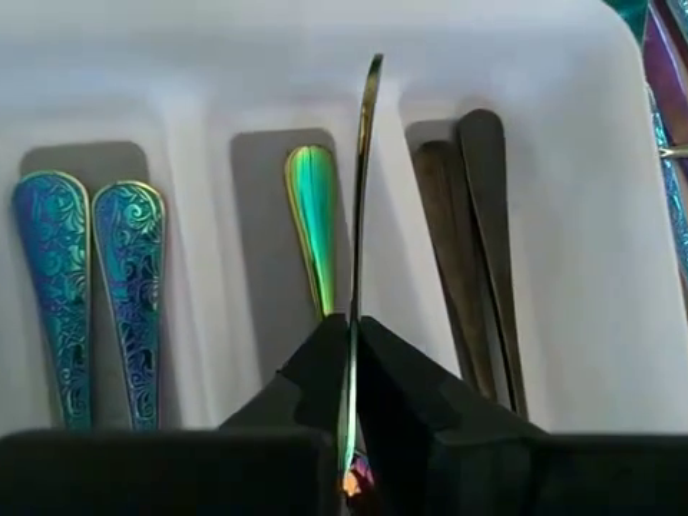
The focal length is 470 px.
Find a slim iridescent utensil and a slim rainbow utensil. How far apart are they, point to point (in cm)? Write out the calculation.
Slim iridescent utensil: at (128, 202), depth ≈ 13.3 cm
Slim rainbow utensil: at (48, 195), depth ≈ 12.8 cm
Offset across the image ≈ 2.1 cm
Depth offset = 13.3 - 12.8 = 0.5 cm
Distance = sqrt(offset across the image^2 + depth offset^2) = sqrt(2.1^2 + 0.5^2) = 2.2 cm
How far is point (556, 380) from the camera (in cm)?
15.3
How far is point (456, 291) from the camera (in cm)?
15.3
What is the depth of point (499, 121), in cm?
15.8
